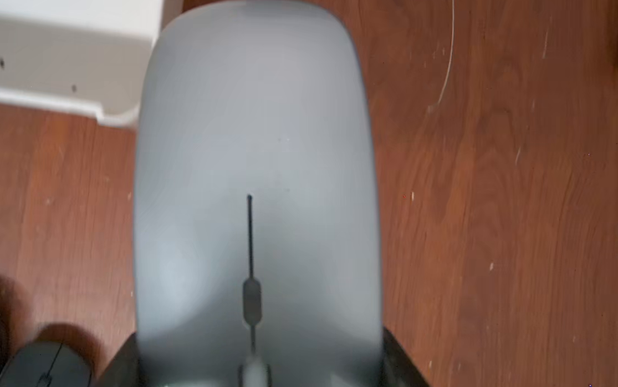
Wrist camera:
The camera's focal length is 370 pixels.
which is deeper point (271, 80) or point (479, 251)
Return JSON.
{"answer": "point (479, 251)"}
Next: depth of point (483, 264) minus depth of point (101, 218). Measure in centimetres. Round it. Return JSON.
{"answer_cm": 5}
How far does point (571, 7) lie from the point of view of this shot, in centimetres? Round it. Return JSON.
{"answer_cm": 28}
